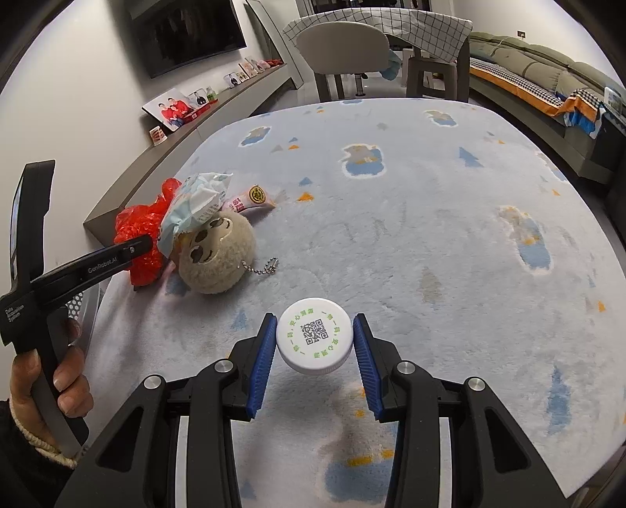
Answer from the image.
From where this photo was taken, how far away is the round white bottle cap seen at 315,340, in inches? about 4.4 inches
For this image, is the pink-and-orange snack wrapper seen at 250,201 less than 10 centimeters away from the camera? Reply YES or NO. NO
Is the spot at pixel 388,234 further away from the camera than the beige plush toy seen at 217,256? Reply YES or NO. YES
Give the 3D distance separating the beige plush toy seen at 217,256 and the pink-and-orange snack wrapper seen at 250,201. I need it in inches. about 3.2 inches
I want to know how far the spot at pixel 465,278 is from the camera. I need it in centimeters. about 16.3 centimeters
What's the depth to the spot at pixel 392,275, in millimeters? about 178 millimeters
